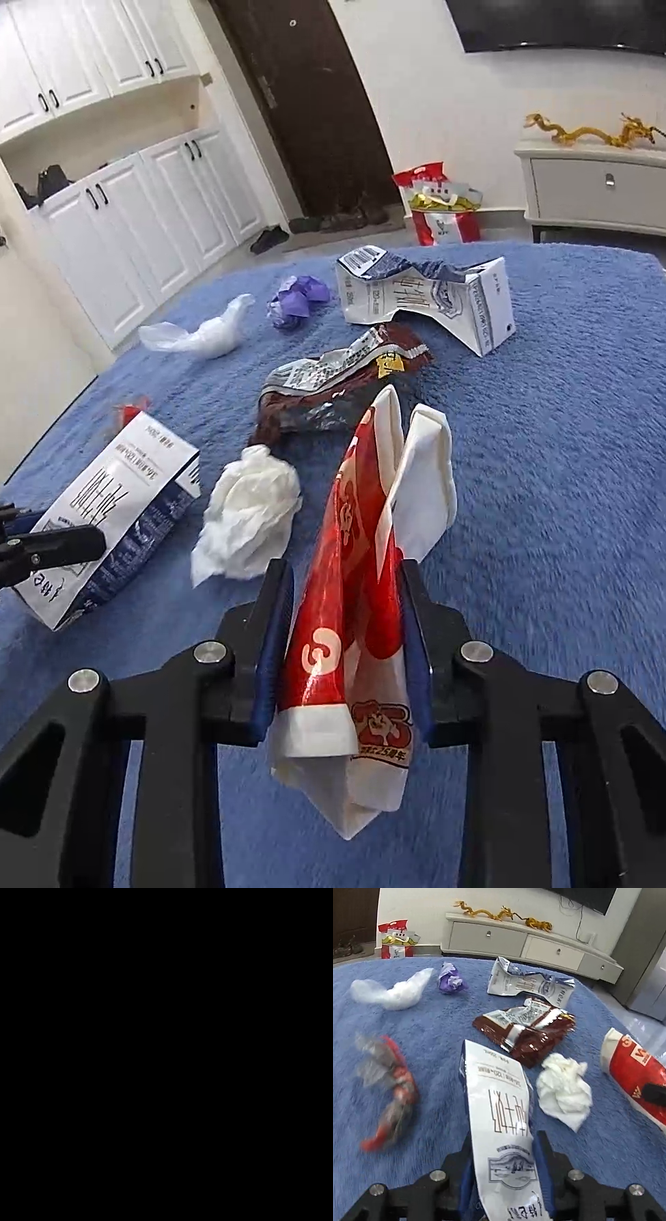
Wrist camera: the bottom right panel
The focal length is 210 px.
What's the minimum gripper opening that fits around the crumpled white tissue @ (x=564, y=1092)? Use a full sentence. Measured across, the crumpled white tissue @ (x=564, y=1092) comes to 5.6 cm.
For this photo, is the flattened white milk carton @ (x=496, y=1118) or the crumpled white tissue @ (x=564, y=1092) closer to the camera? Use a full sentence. Between the crumpled white tissue @ (x=564, y=1092) and the flattened white milk carton @ (x=496, y=1118), the nearer to the camera turns out to be the flattened white milk carton.
